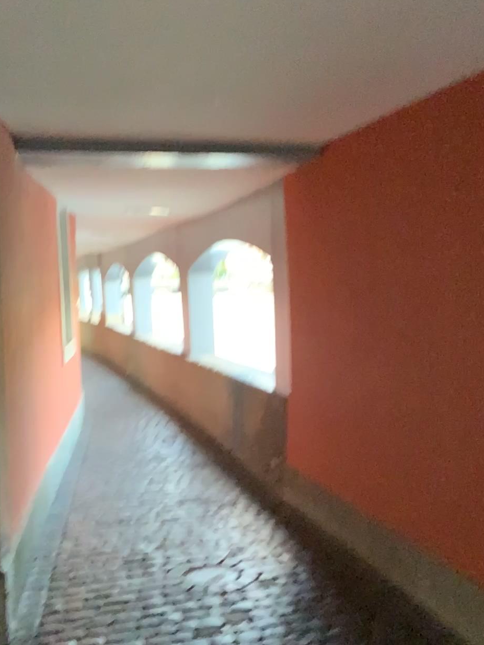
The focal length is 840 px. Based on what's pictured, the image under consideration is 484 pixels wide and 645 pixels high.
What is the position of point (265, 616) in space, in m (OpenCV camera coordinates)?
(0.10, 1.20, 3.38)

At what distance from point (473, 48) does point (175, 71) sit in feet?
3.08

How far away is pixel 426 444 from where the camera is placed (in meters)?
3.42

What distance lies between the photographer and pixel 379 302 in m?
3.81

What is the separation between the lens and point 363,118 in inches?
143

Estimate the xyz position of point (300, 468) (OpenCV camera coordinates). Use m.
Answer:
(0.35, 0.87, 4.95)

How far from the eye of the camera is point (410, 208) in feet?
11.5

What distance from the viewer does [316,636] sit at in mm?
3191

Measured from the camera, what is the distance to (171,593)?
365cm

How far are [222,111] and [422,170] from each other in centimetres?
84

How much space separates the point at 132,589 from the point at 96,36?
2.41 metres

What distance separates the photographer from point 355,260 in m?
4.05

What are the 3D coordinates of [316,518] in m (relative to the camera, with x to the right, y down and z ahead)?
(0.41, 1.09, 4.62)

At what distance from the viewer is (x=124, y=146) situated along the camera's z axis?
13.0ft

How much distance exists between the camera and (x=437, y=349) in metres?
3.30
